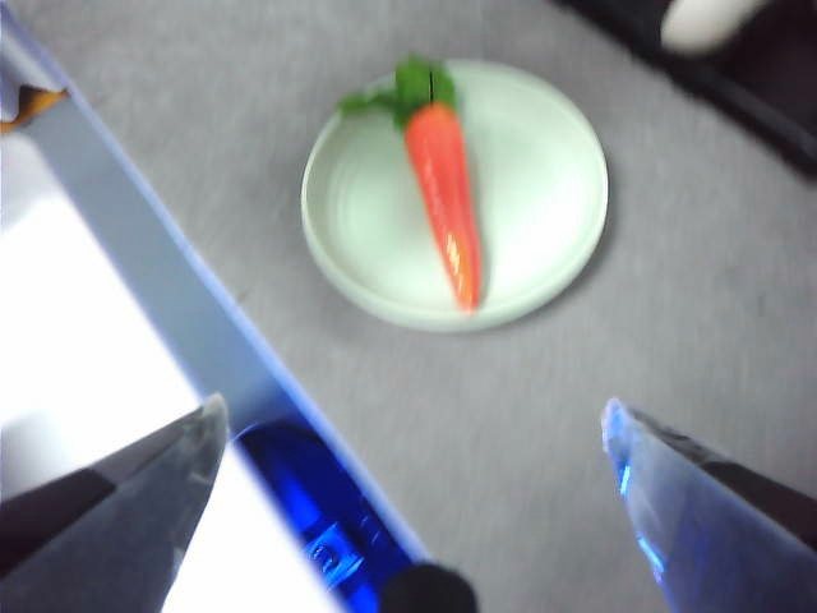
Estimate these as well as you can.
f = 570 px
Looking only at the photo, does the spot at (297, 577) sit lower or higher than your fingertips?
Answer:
In the photo, the spot at (297, 577) appears lower than the fingertips.
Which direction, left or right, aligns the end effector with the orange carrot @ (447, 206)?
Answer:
The orange carrot @ (447, 206)? right.
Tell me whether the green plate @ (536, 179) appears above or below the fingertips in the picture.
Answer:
In the picture, the green plate @ (536, 179) is above the fingertips.
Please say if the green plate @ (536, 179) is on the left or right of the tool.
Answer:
I'd say right.
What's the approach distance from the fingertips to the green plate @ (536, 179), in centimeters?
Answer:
That'd be 28.7 cm.
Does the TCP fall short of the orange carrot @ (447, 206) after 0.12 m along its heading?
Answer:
Yes.
